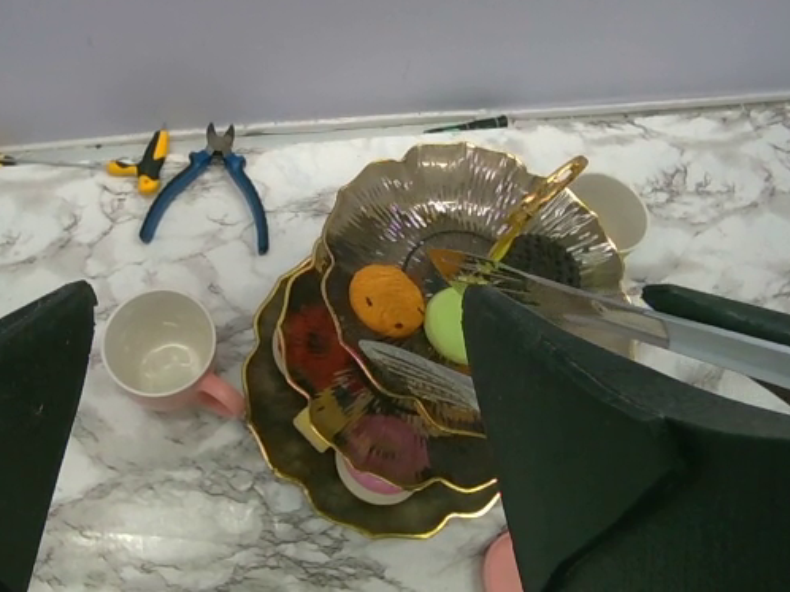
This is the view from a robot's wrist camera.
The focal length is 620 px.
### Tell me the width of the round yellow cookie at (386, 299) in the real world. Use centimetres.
4.2 cm.

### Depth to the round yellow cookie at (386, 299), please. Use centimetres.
32.4 cm.

